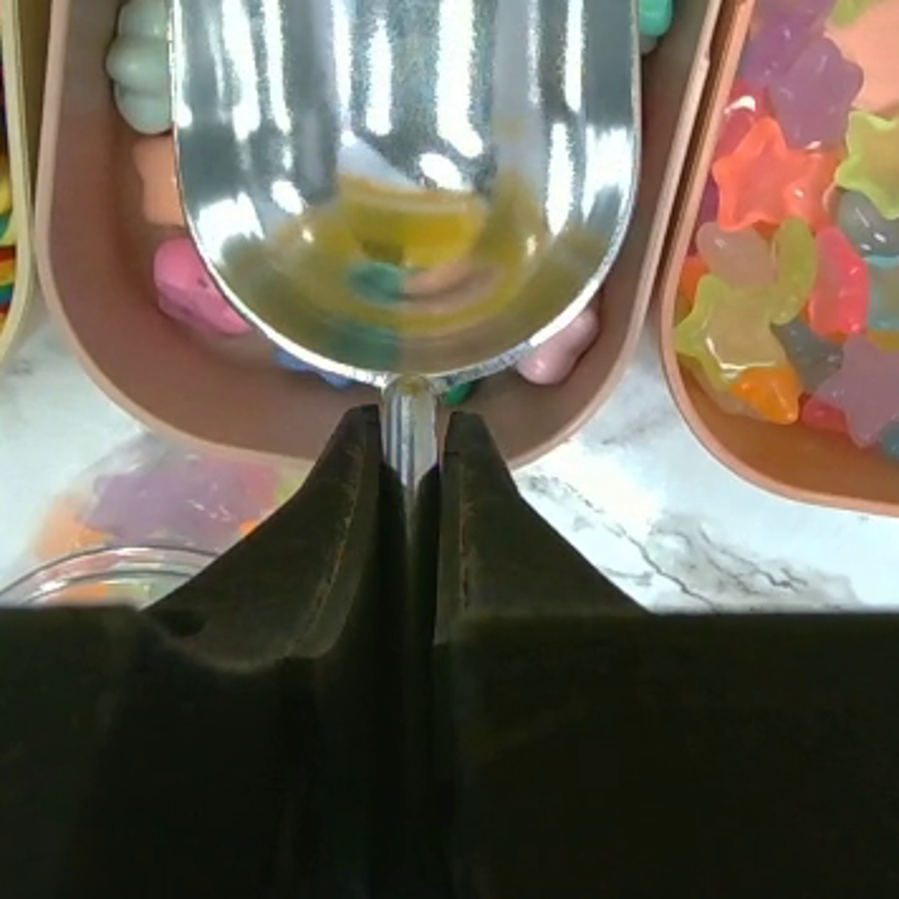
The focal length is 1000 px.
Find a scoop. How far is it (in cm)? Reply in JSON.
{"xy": [402, 112], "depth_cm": 13.5}
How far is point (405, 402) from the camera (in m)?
0.123
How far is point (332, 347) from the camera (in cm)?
12.4
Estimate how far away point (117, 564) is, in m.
0.222
